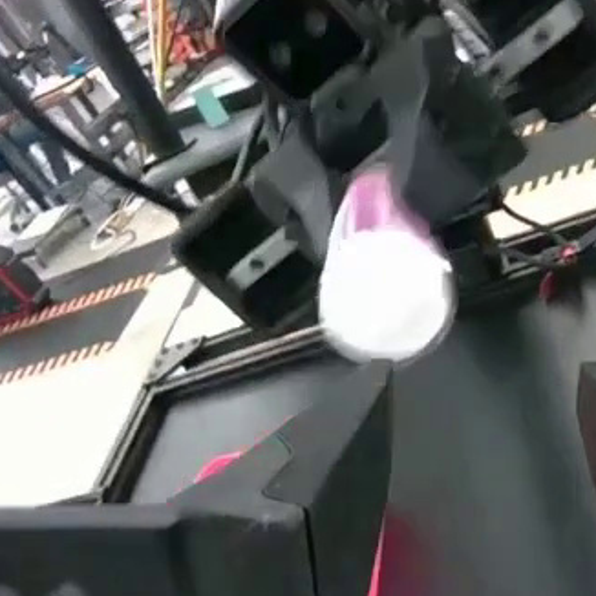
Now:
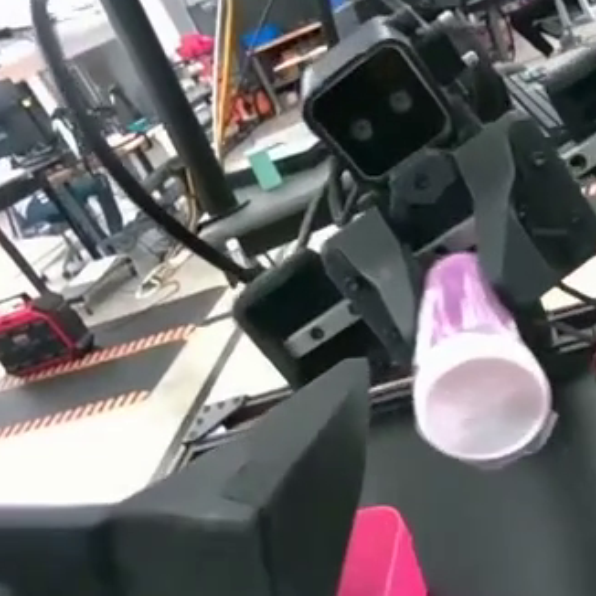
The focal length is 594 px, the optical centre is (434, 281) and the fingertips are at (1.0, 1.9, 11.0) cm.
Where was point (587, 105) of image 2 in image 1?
[501, 14]
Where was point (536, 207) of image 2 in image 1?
[454, 121]
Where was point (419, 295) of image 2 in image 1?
[335, 212]
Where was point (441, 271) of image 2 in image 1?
[356, 188]
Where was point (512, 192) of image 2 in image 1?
[426, 105]
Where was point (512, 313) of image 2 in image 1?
[429, 223]
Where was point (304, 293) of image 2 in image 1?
[240, 227]
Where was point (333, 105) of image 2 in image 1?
[249, 29]
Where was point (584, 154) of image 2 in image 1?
[500, 65]
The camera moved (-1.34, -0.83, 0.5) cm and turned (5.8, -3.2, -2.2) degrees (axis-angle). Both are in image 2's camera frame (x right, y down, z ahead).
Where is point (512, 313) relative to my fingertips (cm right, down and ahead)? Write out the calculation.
Match in image 1: (429, 223)
Lens distortion: small
Corrected for the turn = (429, 223) rotated by (-5.8, 3.2, 2.2) degrees = (463, 284)
Disparity in x = 463 - 512 = -49 px
Pixels from centre = 463 - 434 = 29 px
Depth = (focal length · move right - pixels from centre · move ahead) / disparity = (594 · (-1.34) - 29 · 0.5) / (-49) = (-795.96 - 14.5) / (-49) = -810.46 / (-49) = 16.5 cm
Right of the camera = (x - centre x) · depth / focal length = (512 - 434) · 16.5 / 594 = 2.2 cm
Down from the camera = (y - centre y) · depth / focal length = (313 - 281) · 16.5 / 594 = 0.9 cm
From the fingertips = (right, down, depth) - fingertips = (2.2, 0.9, 16.5) - (1.0, 1.9, 11.0) = (1.2, -1.0, 5.5) cm
Between the fingers? no
